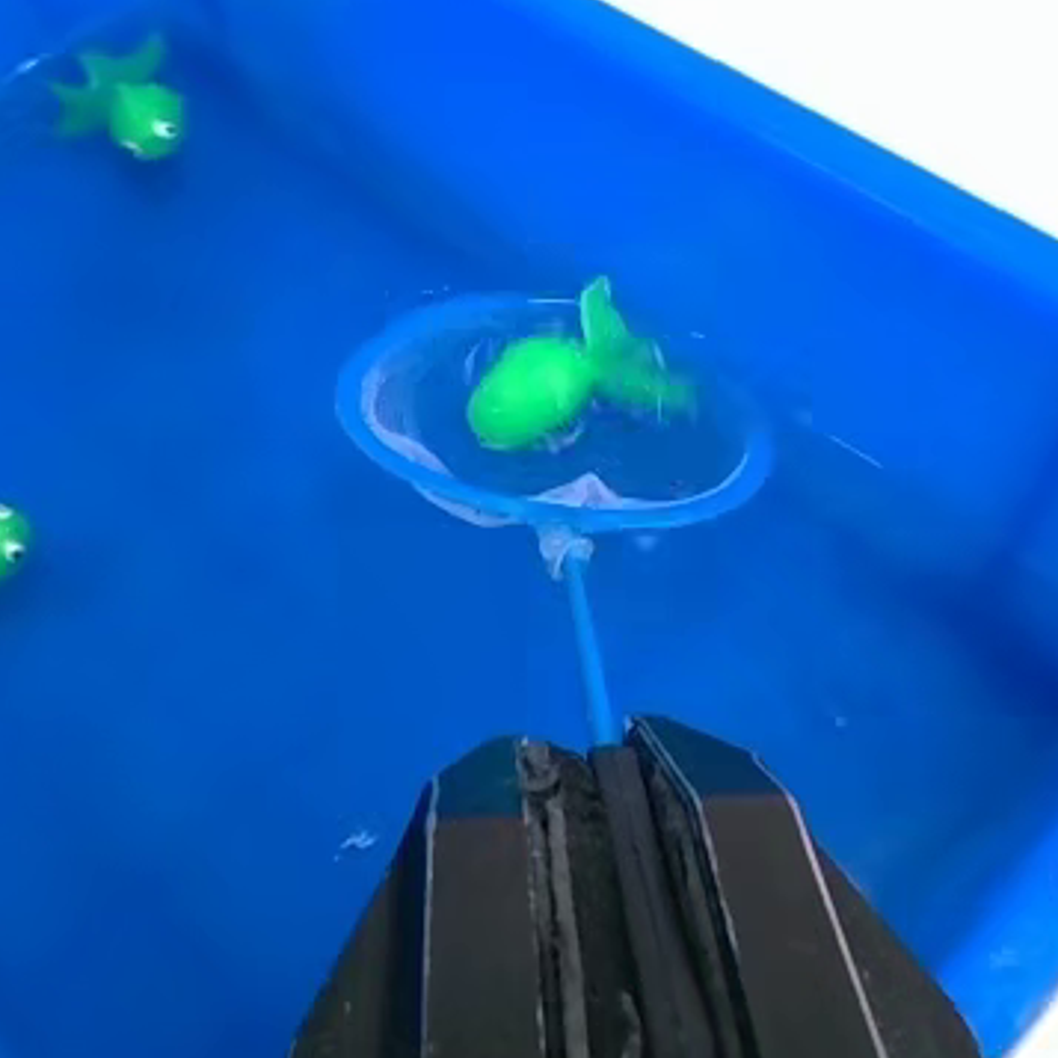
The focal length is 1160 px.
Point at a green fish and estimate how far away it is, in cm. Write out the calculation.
Position in the image: (543, 389)
Opposite edges: (507, 449), (648, 341)
Apparent size = sqrt((648 - 507)**2 + (449 - 341)**2) = 178 px
True size ~ 3.2 cm
Distance from the camera = focal length * true size / apparent size = 1160 * 3.2 / 178 = 20.9 cm
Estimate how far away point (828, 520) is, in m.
0.20
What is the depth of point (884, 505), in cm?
19.2
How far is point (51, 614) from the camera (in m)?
0.20
